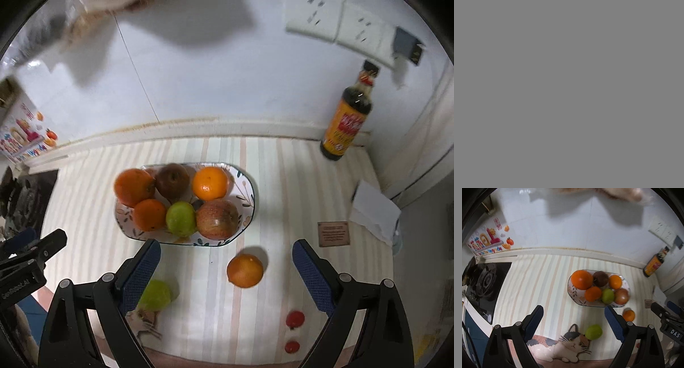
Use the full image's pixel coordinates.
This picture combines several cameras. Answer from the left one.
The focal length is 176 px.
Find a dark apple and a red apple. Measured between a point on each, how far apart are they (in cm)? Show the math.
Dark apple: pixel (172, 180), depth ≈ 28.2 cm
Red apple: pixel (217, 219), depth ≈ 24.3 cm
Difference in the image plane ≈ 9.6 cm
Depth difference = 28.2 - 24.3 = 3.9 cm
Total distance = √(difference in the image plane² + depth difference²) = √(9.6² + 3.9²) = 10.4 cm
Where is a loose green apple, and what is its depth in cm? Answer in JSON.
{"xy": [155, 295], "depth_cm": 21.7}
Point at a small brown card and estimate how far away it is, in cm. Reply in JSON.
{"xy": [333, 234], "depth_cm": 28.0}
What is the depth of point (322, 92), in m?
0.264
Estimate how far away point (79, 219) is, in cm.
32.7
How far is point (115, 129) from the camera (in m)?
0.379
